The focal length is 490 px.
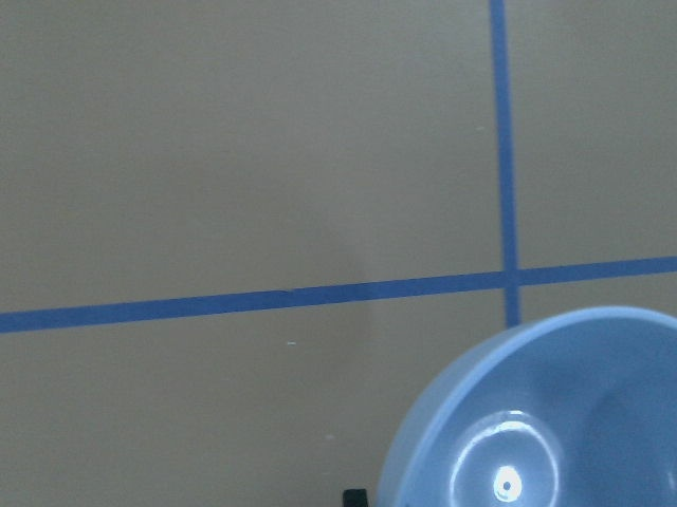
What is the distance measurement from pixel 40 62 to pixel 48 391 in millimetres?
163

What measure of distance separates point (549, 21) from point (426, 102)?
95 millimetres

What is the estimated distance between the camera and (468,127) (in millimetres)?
283

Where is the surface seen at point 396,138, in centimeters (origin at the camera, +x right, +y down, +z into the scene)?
(3.2, -6.5, 27.5)

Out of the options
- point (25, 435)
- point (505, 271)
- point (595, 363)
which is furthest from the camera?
point (505, 271)

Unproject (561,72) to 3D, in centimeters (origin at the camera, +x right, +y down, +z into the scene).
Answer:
(13.4, -11.0, 29.5)

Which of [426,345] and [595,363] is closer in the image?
[595,363]

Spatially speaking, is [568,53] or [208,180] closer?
[208,180]

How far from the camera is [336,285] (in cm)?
26.7

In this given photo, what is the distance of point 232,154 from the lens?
10.17 inches

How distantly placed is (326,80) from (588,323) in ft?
0.59

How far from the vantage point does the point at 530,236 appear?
0.29m

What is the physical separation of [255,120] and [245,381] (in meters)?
0.14

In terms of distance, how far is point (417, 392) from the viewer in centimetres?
27.4

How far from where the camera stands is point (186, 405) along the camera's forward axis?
25.1cm

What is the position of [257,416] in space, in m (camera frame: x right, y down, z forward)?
(-0.042, 0.085, 0.258)

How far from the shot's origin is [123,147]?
0.25 meters

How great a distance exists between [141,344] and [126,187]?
0.263 ft

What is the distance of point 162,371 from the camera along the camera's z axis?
25.0cm

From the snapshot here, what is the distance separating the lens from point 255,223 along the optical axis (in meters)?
0.26

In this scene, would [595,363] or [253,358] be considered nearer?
[595,363]

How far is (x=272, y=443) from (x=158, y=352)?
76mm

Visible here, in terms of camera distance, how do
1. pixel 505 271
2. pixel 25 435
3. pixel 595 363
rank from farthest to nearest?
pixel 505 271, pixel 25 435, pixel 595 363
